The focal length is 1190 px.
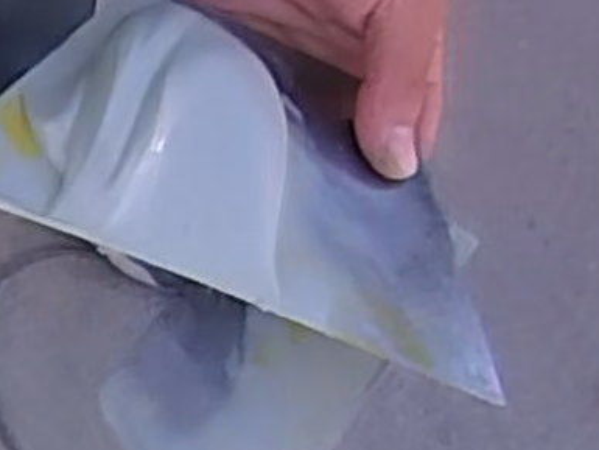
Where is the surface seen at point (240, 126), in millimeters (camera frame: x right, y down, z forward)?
(-18, -30, 365)

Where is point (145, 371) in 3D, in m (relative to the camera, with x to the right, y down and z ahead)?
(-0.051, 0.049, 0.393)

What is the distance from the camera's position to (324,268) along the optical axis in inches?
14.23

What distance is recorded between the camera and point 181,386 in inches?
15.34

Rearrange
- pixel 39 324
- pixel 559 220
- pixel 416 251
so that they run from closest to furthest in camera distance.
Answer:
1. pixel 416 251
2. pixel 39 324
3. pixel 559 220

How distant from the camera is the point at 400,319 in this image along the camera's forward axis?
1.191 ft

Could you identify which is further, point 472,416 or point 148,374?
point 472,416

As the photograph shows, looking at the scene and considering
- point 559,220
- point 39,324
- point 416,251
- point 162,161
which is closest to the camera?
point 162,161

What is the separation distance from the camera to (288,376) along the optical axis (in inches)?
15.55

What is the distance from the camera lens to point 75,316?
1233 millimetres

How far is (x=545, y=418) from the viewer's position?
4.183 feet

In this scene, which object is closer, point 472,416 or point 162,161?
point 162,161

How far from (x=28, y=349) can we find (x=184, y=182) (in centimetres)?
91.2

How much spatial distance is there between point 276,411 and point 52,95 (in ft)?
0.412

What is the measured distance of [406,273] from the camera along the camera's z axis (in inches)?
14.81

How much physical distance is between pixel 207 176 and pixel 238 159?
1.4 centimetres

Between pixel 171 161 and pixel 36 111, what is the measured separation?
0.043m

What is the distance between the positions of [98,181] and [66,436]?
890mm

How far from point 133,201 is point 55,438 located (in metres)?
0.890

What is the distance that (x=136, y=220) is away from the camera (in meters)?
0.335

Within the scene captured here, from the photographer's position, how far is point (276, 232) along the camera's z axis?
0.358m

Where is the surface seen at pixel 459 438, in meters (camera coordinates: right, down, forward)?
(0.163, 0.219, 1.243)

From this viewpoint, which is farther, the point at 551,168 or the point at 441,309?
the point at 551,168
